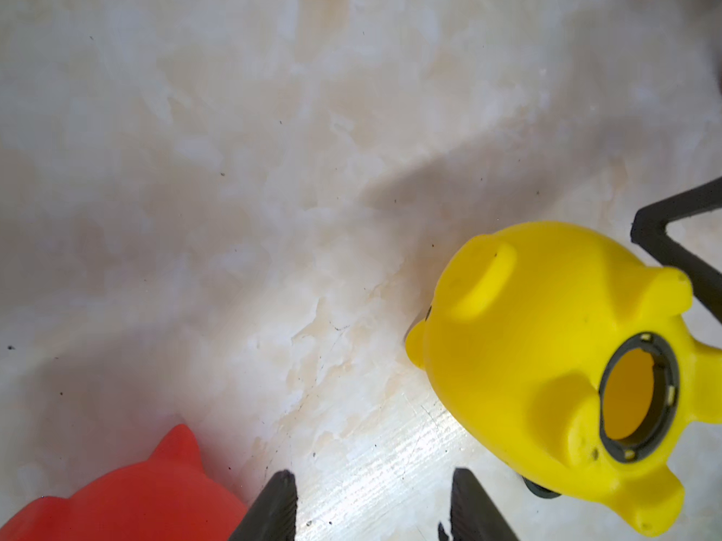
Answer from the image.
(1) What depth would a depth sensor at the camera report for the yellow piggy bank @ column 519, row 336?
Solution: Approx. 0.122 meters
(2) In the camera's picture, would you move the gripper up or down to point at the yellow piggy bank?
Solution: Up
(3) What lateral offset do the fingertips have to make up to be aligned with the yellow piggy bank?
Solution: Right 0.051 meters
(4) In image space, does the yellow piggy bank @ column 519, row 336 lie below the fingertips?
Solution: No
